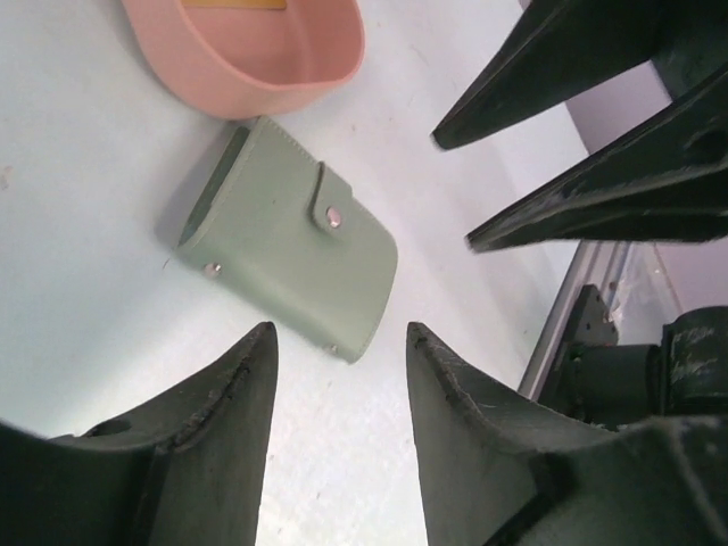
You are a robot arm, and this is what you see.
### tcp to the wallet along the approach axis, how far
7.1 cm

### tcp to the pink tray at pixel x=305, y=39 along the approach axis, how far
18.2 cm

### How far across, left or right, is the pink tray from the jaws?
2.0 cm to the left

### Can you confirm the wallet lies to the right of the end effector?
No

